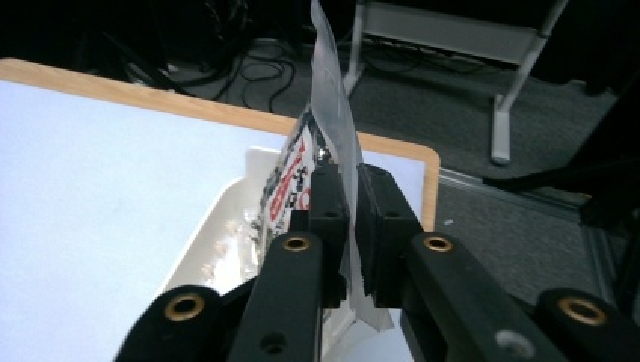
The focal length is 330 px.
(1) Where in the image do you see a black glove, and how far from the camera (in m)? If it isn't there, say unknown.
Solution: unknown
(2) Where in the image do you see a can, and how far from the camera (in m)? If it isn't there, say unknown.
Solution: unknown
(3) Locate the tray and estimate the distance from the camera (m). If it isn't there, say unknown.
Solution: [219, 219], 0.32 m
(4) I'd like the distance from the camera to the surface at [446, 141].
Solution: 1.39 m
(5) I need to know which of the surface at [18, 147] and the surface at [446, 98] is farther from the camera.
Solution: The surface at [446, 98]
